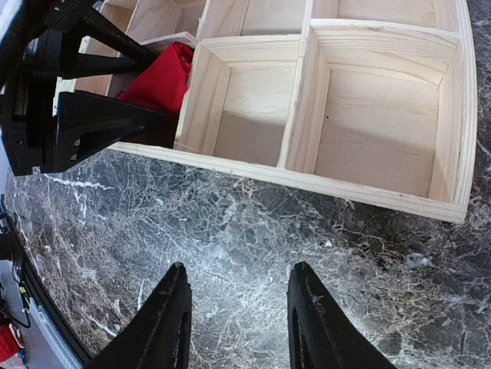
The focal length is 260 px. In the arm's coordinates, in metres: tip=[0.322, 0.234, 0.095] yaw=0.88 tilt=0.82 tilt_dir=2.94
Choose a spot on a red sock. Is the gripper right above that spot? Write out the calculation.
Red sock: pixel (161, 77)
Going straight down, the gripper lands at: (303, 246)
Offset right in the picture ≈ -0.076 m
Offset up in the picture ≈ 0.107 m
Picture right, in the arm's axes = (cos(yaw), sin(yaw)) = (cos(0.88), sin(0.88)) = (0.637, 0.771)
Picture up, in the arm's axes = (-sin(yaw), cos(yaw)) = (-0.771, 0.637)
Move = offset right × picture right + offset up × picture up = -0.076 × (0.637, 0.771) + 0.107 × (-0.771, 0.637) = (-0.131, 0.010) m
Target = tip + move = (0.322, 0.234) + (-0.131, 0.010) = (0.191, 0.244) m
Distance to move = √((-0.131)² + 0.010²) = 0.131 m
Lined up (within 0.02 m)? 0.131 ≥ 0.02, so no
